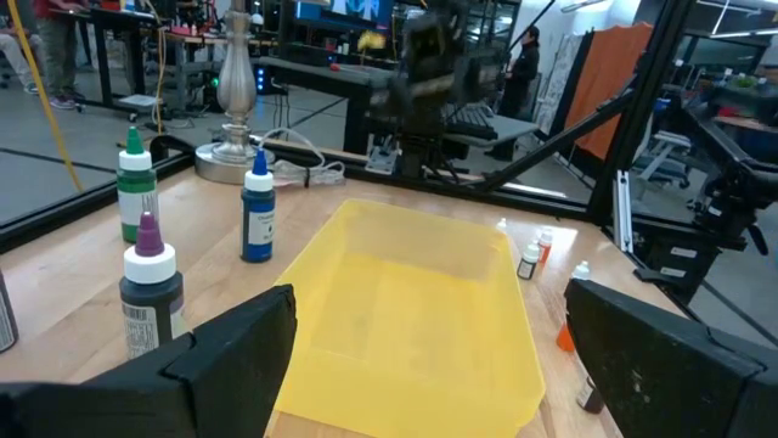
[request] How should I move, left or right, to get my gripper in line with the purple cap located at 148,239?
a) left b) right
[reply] a
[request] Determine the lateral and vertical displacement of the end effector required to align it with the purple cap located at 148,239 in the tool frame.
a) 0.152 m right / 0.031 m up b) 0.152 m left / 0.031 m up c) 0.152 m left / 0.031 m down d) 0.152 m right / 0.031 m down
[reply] c
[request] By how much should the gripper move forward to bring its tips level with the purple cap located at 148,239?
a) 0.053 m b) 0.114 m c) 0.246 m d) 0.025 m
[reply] b
